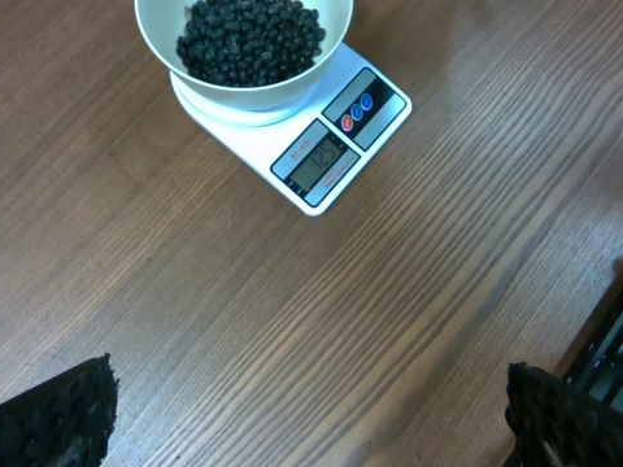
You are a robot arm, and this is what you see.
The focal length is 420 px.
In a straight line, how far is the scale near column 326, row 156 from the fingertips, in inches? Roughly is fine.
12 inches
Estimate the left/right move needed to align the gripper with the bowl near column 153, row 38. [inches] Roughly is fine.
5 inches left
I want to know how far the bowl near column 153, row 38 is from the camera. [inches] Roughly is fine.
13 inches
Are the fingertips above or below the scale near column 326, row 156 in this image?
below
